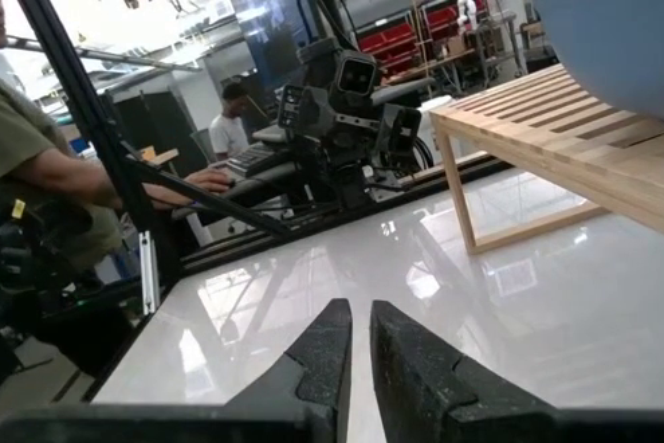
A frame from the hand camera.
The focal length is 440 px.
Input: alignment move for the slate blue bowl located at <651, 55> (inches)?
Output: 4.4 to the right / 2.6 up
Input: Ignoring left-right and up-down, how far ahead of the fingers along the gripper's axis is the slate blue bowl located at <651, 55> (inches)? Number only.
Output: 3.2
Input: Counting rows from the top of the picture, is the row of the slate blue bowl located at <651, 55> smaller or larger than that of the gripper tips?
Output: smaller
